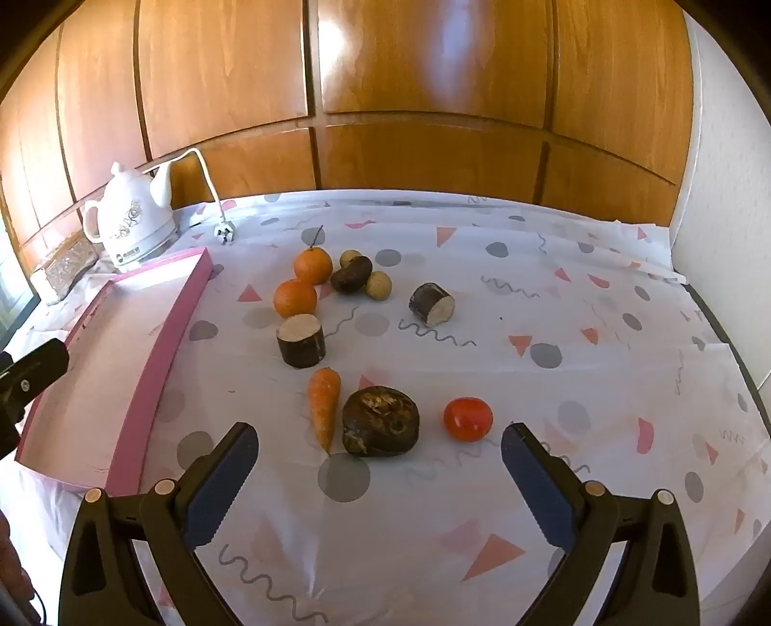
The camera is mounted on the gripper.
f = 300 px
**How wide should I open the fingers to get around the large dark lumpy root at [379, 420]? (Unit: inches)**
It measures about 1.8 inches.

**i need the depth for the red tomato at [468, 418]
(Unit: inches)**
That's 6.6 inches.

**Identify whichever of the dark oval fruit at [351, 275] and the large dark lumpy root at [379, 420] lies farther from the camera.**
Farther: the dark oval fruit

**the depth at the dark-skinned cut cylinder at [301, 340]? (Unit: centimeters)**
Depth: 20.5 centimeters.

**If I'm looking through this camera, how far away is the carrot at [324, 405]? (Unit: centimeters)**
The depth is 18.0 centimeters.

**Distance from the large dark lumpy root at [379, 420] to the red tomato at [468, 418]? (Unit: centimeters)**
I'd say 5.4 centimeters.

